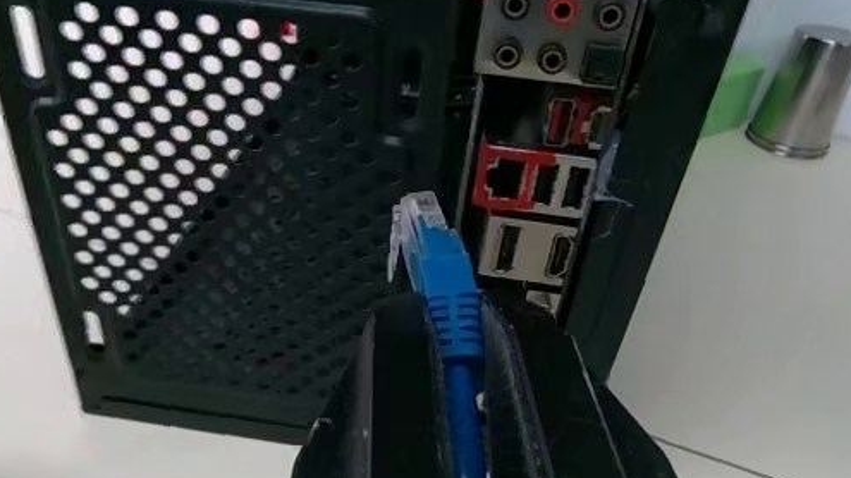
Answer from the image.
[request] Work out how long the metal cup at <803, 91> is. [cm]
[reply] 9.3
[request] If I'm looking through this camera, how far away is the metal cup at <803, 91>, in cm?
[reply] 47.6
